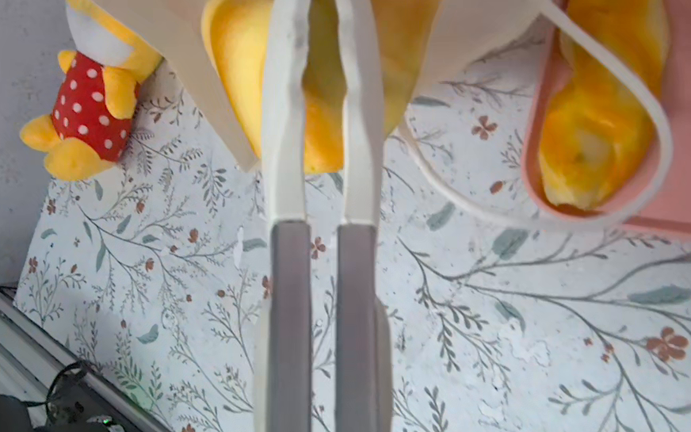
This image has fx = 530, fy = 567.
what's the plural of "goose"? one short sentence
The plural of "goose" is "geese".
Please compute the straight-line distance between the braided roll at pixel (x=598, y=119) and the surface at (x=631, y=374). Reply in plain English.
The distance separating the braided roll at pixel (x=598, y=119) and the surface at (x=631, y=374) is roughly 11.7 cm.
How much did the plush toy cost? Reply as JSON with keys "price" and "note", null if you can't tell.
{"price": null, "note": "The photo doesn't show what the toy cost."}
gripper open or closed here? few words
Slightly open, narrow gap
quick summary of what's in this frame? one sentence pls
A white and grey gripper reaches over a floral-patterned surface with a yellow bread-like item in front of it, a twisted bread-like piece in a pink tray on the right, and a yellow plush toy in red polka dots on the left.
